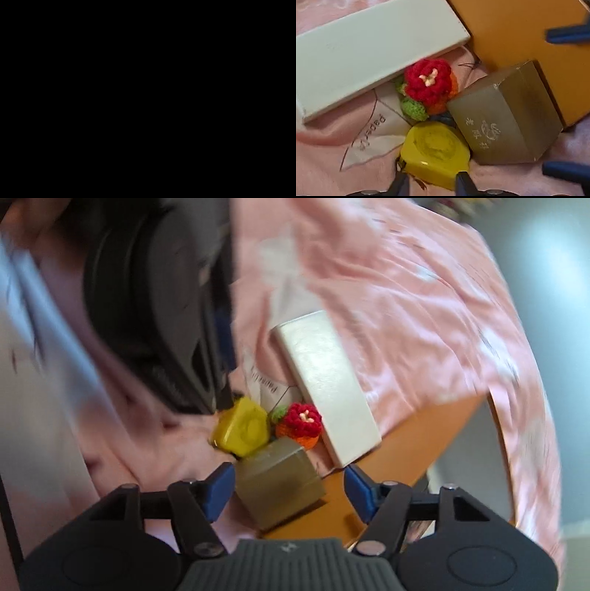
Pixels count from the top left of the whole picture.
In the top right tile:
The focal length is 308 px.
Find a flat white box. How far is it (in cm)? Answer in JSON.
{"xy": [366, 54], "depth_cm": 21.7}
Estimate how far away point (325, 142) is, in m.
0.20
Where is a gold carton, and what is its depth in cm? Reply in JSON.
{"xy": [508, 115], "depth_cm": 18.9}
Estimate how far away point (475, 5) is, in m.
0.24
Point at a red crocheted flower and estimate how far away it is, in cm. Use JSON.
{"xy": [429, 81], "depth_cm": 21.4}
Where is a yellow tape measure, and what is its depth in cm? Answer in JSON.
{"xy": [434, 151], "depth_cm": 22.5}
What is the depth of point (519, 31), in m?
0.21
